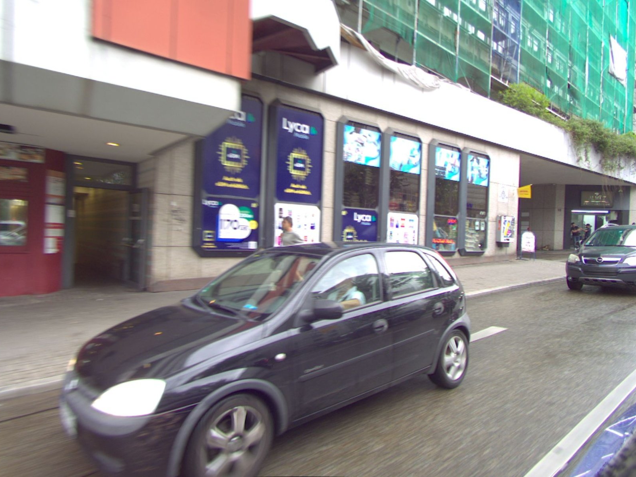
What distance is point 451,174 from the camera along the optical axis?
1408 centimetres

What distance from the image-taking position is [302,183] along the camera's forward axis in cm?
1036

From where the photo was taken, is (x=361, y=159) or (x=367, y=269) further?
(x=361, y=159)

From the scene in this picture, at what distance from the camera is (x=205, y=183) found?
345 inches

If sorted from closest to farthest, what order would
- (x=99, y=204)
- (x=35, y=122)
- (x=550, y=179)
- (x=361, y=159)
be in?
(x=35, y=122) < (x=361, y=159) < (x=99, y=204) < (x=550, y=179)

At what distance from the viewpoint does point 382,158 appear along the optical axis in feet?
39.3

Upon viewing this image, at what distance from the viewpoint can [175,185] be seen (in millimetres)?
8492

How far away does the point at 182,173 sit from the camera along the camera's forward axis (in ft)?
28.2

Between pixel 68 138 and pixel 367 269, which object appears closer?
pixel 367 269

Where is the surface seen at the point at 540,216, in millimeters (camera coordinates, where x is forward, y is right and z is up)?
(27367, 15032, 1456)

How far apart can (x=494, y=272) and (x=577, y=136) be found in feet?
36.6

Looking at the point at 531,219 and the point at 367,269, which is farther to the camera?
the point at 531,219

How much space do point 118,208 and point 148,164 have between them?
273 cm

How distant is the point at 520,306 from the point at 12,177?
10285 millimetres

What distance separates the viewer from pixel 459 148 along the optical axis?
47.2ft

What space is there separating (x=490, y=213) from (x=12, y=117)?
15.0m

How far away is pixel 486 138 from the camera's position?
15465 millimetres

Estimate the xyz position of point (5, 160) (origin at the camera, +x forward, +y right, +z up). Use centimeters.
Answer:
(722, -593, 142)

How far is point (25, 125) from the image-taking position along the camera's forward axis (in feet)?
19.6

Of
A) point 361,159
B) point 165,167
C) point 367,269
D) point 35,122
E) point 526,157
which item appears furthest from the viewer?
point 526,157

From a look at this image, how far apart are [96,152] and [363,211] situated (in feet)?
23.1

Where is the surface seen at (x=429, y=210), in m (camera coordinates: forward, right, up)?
(13.54, 3.76, 0.91)

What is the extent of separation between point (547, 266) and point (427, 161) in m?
6.42
